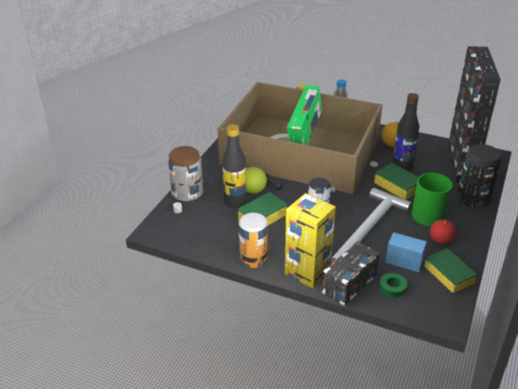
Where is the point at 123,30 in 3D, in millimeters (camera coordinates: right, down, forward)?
(-855, -1033, 4127)

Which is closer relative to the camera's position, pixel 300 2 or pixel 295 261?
pixel 295 261

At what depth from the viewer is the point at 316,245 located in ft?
4.68

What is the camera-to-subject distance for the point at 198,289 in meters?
2.51

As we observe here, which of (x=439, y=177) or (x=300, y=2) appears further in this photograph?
(x=300, y=2)

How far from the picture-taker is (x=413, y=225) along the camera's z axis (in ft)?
5.51

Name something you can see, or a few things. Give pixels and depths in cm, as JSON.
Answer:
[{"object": "sponge", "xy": [396, 181], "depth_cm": 177.1}, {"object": "box", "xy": [350, 273], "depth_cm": 144.2}]

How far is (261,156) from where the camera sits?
6.002 ft

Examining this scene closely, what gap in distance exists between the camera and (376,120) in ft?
6.22

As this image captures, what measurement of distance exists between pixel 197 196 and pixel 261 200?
182 mm

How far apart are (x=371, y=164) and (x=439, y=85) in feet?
6.94

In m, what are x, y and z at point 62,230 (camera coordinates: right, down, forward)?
(-0.838, 0.154, 2.794)

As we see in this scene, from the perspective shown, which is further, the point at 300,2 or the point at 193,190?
the point at 300,2

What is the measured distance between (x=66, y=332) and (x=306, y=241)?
4.166 ft

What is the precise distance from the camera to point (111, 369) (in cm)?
221.8

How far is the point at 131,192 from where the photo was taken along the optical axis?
9.858 feet

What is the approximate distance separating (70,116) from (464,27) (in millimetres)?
2687

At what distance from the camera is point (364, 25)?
4.50 metres
